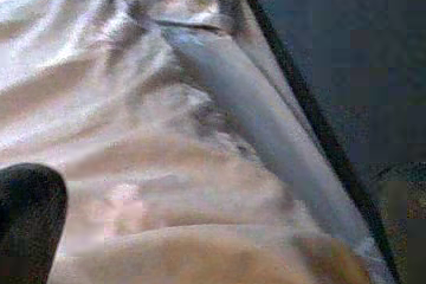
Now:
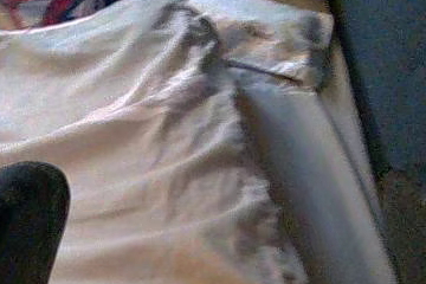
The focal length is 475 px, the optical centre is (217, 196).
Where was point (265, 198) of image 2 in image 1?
[209, 100]
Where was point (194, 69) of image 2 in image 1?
[124, 15]
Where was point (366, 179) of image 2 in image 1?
[288, 96]
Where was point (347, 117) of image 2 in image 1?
[262, 52]
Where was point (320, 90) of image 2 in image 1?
[234, 34]
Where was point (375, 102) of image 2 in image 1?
[283, 30]
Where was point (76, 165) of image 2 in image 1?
[38, 104]
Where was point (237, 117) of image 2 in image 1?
[170, 48]
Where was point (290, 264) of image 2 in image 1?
[239, 142]
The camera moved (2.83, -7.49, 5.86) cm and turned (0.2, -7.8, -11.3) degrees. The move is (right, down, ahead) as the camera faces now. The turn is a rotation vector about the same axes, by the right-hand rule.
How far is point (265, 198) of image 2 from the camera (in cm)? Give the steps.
In image 1: (209, 100)
Lens distortion: small
With the camera's turn undone = (209, 100) rotated by (-0.2, 7.8, 11.3) degrees = (293, 107)
Parallax in y = 107 - 198 = -91 px
Pixels from centre = 107 - 196 = -89 px
Depth = (focal length · move down - pixels from centre · move ahead) / parallax = (475 · (-7.49) - (-89) · 5.86) / (-91) = (-3557.75 - (-521.54)) / (-91) = -3036.21 / (-91) = 33.4 cm
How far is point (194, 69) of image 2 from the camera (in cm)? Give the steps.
In image 1: (124, 15)
Lens distortion: small
With the camera's turn undone = (124, 15) rotated by (-0.2, 7.8, 11.3) degrees = (226, 11)
Parallax in y = 11 - 69 = -58 px
Pixels from centre = 11 - 196 = -185 px
Depth = (focal length · move down - pixels from centre · move ahead) / parallax = (475 · (-7.49) - (-185) · 5.86) / (-58) = (-3557.75 - (-1084.1)) / (-58) = -2473.65 / (-58) = 42.6 cm
